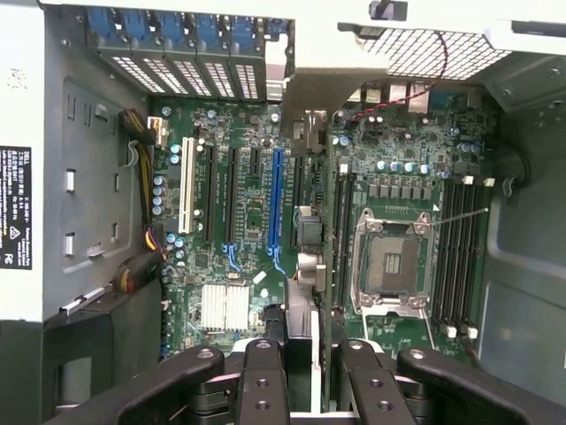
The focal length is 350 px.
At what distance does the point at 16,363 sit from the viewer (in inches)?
7.27

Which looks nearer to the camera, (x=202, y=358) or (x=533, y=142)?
(x=202, y=358)

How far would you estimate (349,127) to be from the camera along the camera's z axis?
1.060 feet

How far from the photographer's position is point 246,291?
328 millimetres

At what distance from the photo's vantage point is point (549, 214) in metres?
0.266

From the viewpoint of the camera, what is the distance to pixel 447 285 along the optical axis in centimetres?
33.4

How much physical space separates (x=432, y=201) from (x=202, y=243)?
221mm

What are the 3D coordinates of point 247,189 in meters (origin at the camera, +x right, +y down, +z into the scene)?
(-0.032, -0.025, 0.325)

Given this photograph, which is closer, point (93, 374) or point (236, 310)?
point (93, 374)

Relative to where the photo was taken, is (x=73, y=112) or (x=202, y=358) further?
(x=73, y=112)

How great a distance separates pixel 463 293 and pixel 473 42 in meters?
0.226

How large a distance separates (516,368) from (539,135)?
0.194 meters

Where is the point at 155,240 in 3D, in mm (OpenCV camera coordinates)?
(-109, 20, 298)

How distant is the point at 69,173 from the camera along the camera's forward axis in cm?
20.3

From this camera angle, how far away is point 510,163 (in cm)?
30.9

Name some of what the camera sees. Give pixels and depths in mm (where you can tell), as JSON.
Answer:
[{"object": "CPU socket", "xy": [389, 262], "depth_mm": 332}, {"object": "gpu", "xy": [302, 266]}]

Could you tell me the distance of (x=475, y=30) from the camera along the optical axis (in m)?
0.175

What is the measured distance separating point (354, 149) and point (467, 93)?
108 millimetres
